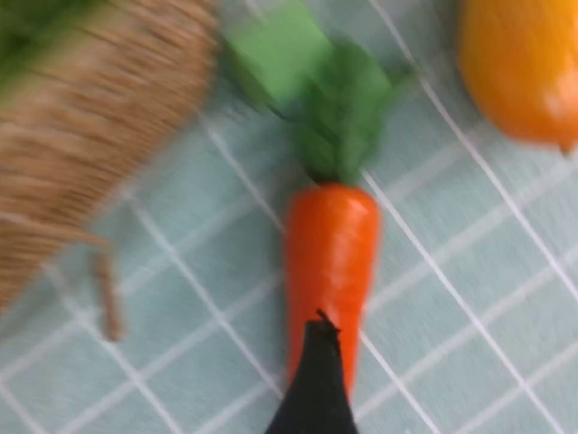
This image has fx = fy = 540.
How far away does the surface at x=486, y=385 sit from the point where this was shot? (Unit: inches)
10.2 in
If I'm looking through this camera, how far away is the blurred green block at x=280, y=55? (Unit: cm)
21.2 cm
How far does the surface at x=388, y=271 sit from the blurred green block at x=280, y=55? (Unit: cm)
10.9 cm
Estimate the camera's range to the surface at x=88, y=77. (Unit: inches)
5.3 in
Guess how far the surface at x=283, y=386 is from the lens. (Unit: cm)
25.0 cm
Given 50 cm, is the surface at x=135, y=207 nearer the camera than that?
yes
